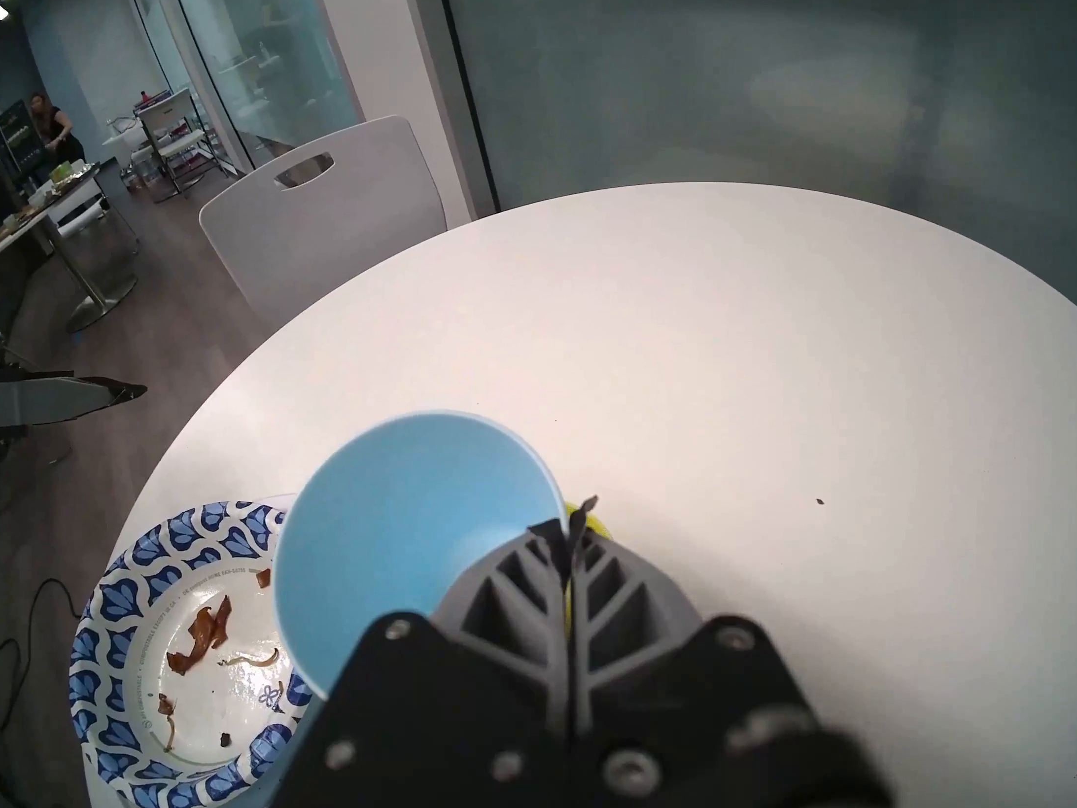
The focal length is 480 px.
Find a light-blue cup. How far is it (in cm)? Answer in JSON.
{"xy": [424, 493], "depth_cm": 16.8}
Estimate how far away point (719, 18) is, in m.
0.569
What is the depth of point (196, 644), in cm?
25.9
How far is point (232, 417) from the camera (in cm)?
43.3
